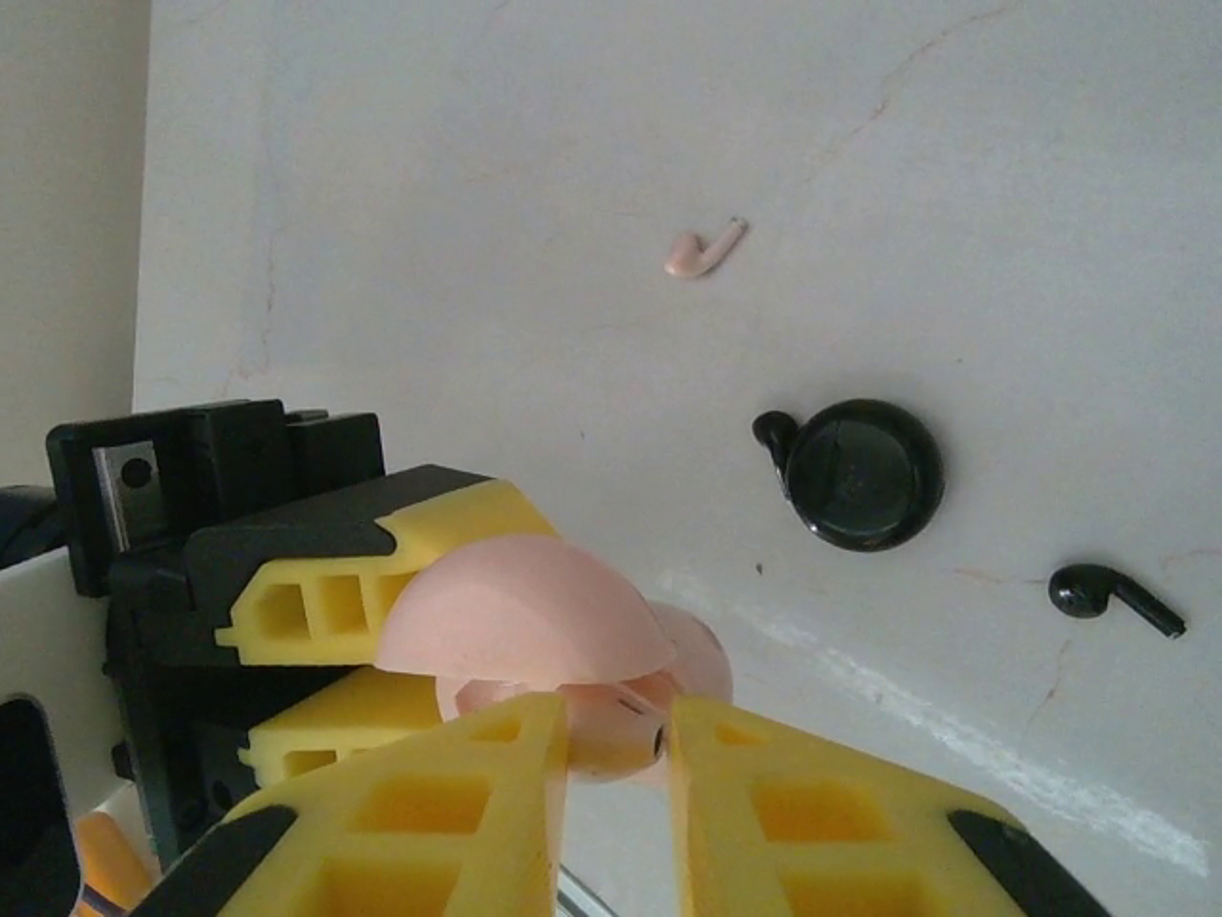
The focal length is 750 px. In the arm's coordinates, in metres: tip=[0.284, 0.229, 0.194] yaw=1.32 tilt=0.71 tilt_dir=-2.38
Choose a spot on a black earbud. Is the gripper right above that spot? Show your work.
Black earbud: at (1079, 591)
Going straight down, the gripper lands at: (640, 713)
Gap right in the image ≈ 0.037 m
Gap up in the image ≈ -0.015 m (measured parallel to the ground, though from here the point appears above the landing spot)
Image right, in the arm's axes = (cos(yaw), sin(yaw)) = (cos(1.32), sin(1.32)) = (0.248, 0.969)
Image up, in the arm's axes = (-sin(yaw), cos(yaw)) = (-0.969, 0.248)
Move = gap right * image right + gap up * image up = 0.037 * (0.248, 0.969) + (-0.015) * (-0.969, 0.248) = (0.024, 0.032) m
Goal = tip + move = (0.284, 0.229) + (0.024, 0.032) = (0.308, 0.261) m
Distance to move = sqrt(0.024^2 + 0.032^2) = 0.040 m
Lined up (within 0.02 m)? 0.040 >= 0.02, so no
